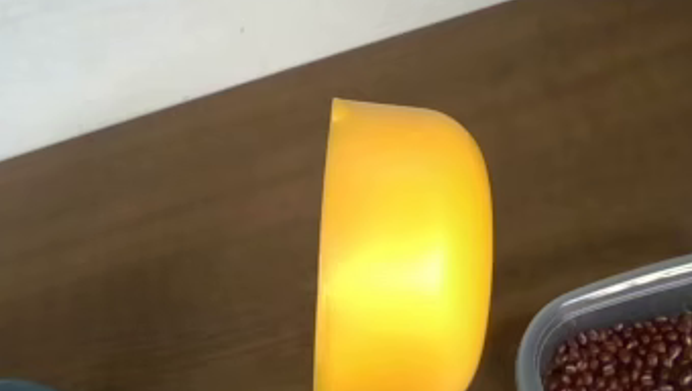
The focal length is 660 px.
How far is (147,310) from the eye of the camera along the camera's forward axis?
464 millimetres

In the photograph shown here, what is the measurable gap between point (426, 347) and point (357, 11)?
0.463m

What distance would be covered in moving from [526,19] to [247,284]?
11.89 inches

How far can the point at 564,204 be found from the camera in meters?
0.436

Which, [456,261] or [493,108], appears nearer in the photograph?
[456,261]

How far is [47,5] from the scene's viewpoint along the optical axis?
47.9 cm

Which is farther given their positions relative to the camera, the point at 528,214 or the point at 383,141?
the point at 528,214

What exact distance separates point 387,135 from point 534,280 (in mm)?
322

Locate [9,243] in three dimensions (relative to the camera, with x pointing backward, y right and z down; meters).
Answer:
(-0.533, -0.277, 0.039)

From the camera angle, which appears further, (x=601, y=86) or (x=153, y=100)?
(x=153, y=100)

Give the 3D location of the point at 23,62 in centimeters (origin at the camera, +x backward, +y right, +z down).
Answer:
(-51.3, -25.1, -10.3)

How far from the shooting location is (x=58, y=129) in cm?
57.4

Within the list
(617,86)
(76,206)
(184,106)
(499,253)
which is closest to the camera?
(499,253)

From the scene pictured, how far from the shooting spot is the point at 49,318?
1.578ft

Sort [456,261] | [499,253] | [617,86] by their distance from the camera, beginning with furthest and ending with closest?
1. [617,86]
2. [499,253]
3. [456,261]

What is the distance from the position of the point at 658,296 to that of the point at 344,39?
12.91 inches

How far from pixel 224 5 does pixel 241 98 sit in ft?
0.274

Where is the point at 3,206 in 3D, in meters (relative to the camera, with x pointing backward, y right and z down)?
(-0.557, -0.294, 0.010)

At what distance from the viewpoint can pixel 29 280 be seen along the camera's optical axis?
0.506 metres

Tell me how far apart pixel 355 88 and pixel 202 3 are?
0.134 m

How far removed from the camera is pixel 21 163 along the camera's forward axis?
1.906ft

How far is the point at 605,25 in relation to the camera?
51.3cm

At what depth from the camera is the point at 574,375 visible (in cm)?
32.5
